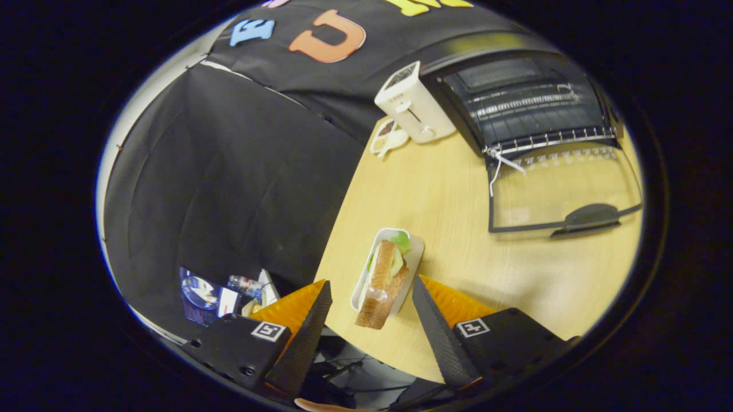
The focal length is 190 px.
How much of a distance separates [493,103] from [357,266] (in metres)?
0.468

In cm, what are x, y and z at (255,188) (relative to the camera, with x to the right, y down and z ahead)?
(-50.3, -12.4, 69.7)

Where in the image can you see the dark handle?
(590, 217)

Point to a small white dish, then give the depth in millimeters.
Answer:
[388, 137], 512 millimeters

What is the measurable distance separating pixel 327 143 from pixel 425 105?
611 millimetres

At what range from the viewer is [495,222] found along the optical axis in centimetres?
22.5

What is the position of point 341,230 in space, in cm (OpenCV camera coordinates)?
(-7.6, 5.1, 47.5)

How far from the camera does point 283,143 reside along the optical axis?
0.709m

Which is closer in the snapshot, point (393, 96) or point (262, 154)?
point (393, 96)

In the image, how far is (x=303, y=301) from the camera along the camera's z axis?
101mm

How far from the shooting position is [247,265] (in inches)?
28.49

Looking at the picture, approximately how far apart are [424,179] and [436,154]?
0.079 m

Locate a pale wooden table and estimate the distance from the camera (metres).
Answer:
(458, 194), 0.295 metres

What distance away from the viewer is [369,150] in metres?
0.631

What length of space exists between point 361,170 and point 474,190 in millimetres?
389

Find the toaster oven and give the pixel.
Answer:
[527,103]

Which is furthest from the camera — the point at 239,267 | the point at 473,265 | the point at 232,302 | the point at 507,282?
the point at 239,267

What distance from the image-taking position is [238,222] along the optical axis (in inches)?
26.85

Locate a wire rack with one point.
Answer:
(550,140)

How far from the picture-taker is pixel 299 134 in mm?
731

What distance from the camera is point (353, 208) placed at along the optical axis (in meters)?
0.495

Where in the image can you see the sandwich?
(382, 283)
